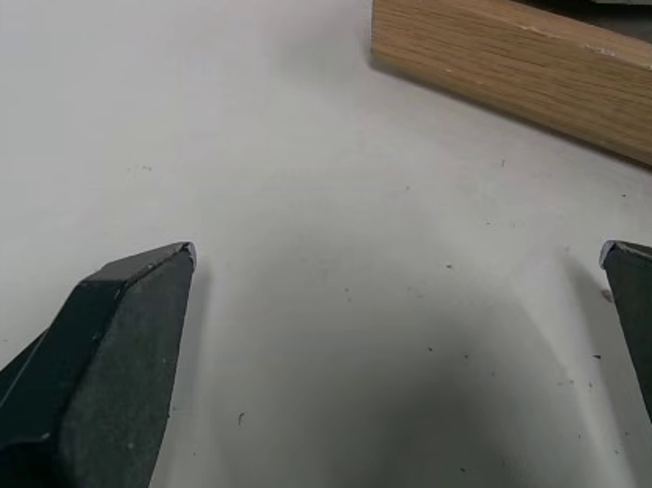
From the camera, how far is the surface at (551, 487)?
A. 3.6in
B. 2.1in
A.
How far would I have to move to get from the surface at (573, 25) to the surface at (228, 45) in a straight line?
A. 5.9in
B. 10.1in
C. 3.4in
C.
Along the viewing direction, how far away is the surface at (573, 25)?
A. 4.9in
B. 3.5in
A.
